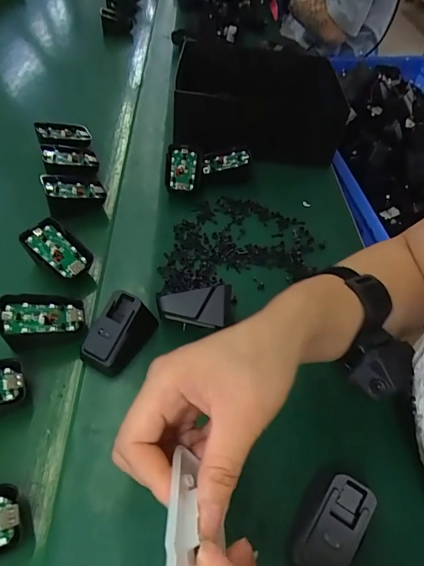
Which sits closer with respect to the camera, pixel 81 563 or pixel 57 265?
pixel 81 563

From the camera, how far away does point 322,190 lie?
54.3 centimetres

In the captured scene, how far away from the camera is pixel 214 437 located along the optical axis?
194mm

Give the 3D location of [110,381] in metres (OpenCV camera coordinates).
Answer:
(-0.086, 0.083, 0.333)

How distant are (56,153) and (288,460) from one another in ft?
1.434

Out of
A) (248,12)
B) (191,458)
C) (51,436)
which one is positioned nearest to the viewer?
(191,458)

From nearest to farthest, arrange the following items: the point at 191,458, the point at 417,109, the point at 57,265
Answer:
the point at 191,458 < the point at 57,265 < the point at 417,109

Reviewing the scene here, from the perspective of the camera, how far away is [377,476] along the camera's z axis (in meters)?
0.289

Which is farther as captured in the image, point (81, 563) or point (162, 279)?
point (162, 279)

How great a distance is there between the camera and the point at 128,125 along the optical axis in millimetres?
594

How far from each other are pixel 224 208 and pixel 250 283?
0.123 metres

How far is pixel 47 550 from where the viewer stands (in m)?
0.258

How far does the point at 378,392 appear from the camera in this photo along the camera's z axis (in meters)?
0.257

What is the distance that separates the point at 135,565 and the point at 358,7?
0.988 meters

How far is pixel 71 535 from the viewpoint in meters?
0.263

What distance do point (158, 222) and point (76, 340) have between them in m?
0.169

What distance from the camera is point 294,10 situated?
0.798 m

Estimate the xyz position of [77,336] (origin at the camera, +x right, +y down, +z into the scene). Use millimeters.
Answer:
(-123, 49, 356)

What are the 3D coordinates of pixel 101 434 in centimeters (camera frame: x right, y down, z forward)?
(-8.5, 11.8, 30.4)

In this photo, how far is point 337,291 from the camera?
0.266 metres

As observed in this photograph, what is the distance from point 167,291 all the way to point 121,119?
34.2 cm

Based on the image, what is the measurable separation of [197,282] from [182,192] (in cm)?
13.2

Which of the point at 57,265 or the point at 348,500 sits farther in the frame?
the point at 57,265
